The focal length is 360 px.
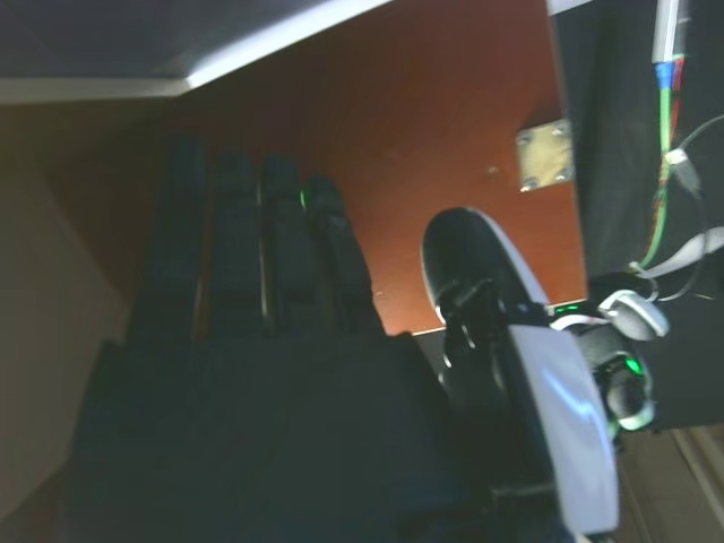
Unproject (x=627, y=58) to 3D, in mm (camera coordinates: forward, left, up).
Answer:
(619, -477, 425)

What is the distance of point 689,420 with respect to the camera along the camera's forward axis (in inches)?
38.09

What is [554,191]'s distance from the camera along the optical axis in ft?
0.794

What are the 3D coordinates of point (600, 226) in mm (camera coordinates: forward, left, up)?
(802, -535, 148)

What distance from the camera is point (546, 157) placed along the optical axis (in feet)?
0.761

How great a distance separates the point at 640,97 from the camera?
0.655 m

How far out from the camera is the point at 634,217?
2.564 ft

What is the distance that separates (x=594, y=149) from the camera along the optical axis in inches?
29.06

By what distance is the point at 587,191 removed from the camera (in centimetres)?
77.8

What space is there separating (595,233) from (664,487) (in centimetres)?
156.0

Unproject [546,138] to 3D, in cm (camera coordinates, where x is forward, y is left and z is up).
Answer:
(22.6, -11.7, 9.8)

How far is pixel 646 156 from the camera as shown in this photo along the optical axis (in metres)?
0.719

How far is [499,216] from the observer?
0.829ft
